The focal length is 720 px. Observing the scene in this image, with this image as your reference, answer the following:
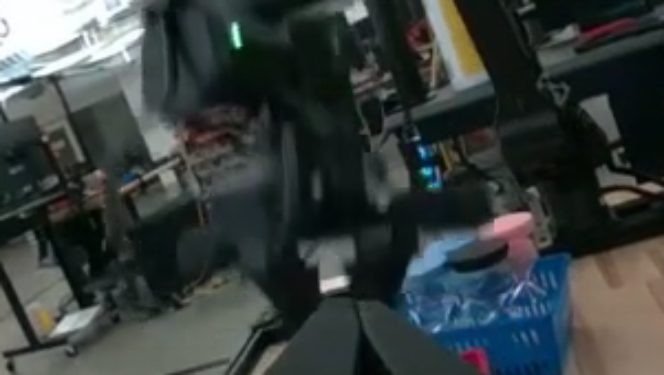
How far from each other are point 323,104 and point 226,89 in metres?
0.062

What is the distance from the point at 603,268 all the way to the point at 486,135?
0.428 m

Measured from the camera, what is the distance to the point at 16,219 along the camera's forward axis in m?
3.411

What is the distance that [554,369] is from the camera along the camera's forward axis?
49.9 centimetres

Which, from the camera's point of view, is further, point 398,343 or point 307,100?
point 307,100

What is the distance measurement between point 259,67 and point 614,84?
691 mm

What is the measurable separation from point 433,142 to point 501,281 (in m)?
0.580

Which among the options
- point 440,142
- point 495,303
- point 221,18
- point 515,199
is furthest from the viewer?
point 440,142

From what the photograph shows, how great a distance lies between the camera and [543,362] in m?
0.501

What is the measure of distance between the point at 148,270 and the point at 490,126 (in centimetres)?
277.3

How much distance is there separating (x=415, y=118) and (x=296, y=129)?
28.18 inches

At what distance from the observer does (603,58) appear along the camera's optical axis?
927 mm

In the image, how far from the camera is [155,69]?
0.371 meters

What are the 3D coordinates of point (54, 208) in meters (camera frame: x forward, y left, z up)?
(3.548, 1.417, -0.106)

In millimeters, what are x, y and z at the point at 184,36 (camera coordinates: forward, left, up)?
(359, 75, 76)

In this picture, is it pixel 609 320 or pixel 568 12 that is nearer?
pixel 609 320

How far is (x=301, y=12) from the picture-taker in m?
0.396

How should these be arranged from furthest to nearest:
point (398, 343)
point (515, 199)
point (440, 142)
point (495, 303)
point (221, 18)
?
point (440, 142) → point (515, 199) → point (495, 303) → point (221, 18) → point (398, 343)

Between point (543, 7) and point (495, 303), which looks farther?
point (543, 7)

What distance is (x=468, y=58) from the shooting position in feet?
3.606

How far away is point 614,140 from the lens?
95.4 cm

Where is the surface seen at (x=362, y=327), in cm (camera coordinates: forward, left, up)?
(9.4, -0.4, -1.8)

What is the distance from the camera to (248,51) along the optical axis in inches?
14.15
